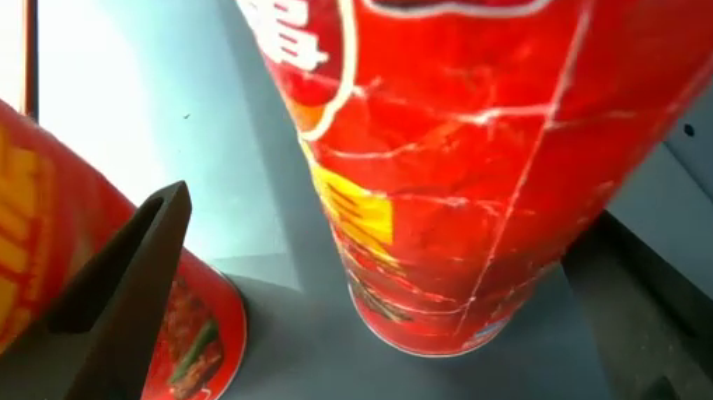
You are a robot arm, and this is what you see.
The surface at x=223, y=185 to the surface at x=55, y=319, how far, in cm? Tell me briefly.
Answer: Measured in 3D, the distance from the surface at x=223, y=185 to the surface at x=55, y=319 is 15.3 centimetres.
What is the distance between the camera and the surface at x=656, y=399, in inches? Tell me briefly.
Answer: From the viewpoint of this photo, the surface at x=656, y=399 is 3.2 inches away.
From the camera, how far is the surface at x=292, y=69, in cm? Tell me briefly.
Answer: From where the picture was taken, the surface at x=292, y=69 is about 4.4 centimetres away.
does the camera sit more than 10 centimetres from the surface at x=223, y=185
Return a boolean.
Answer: true
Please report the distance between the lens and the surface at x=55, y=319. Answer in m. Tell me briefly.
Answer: The surface at x=55, y=319 has a depth from the camera of 0.076 metres.
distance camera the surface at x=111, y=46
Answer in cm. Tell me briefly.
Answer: The camera sees the surface at x=111, y=46 at a depth of 27.8 centimetres.
